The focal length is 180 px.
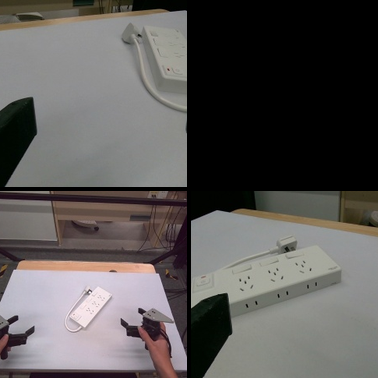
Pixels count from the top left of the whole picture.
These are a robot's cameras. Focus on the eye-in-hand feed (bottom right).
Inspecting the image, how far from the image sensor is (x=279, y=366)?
0.604 feet

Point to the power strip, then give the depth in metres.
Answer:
(268, 281), 0.258 metres

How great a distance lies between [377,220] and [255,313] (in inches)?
71.93

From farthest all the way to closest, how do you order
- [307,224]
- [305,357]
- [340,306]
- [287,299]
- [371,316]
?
[307,224]
[287,299]
[340,306]
[371,316]
[305,357]

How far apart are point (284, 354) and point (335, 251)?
0.756ft

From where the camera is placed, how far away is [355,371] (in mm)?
168

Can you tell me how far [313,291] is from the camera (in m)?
0.266

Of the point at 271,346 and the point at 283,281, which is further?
the point at 283,281

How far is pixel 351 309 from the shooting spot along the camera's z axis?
0.748 ft

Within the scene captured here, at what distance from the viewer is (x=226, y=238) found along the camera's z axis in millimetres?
457

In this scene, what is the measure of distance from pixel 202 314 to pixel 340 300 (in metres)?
0.203

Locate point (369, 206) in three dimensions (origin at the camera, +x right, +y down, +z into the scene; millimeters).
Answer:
(642, -592, 1337)

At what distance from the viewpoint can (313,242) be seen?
1.260 feet

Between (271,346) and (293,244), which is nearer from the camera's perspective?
(271,346)

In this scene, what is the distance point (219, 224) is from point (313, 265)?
38.5cm

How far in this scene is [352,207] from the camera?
1.402 meters

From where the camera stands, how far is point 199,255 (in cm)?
40.4

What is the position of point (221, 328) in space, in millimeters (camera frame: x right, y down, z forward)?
(-29, 20, 85)
